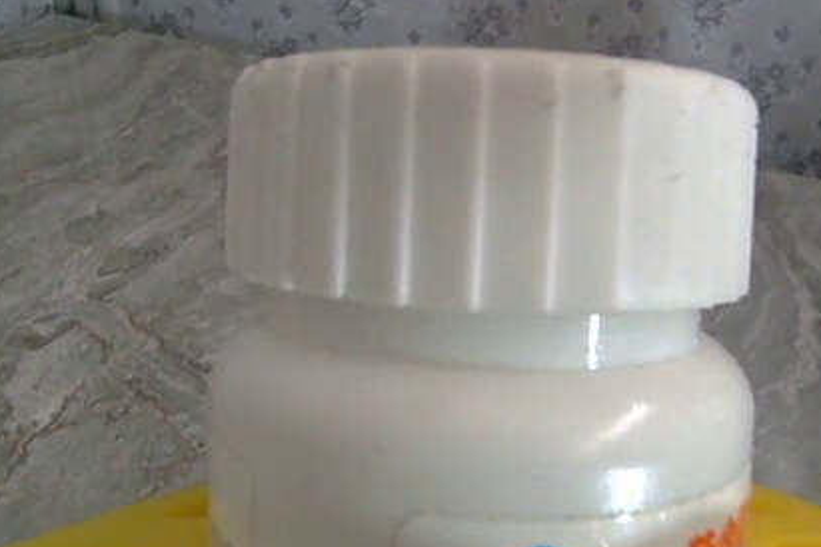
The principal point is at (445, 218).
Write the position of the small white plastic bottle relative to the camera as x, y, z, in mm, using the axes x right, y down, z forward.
[2, 12, 47]
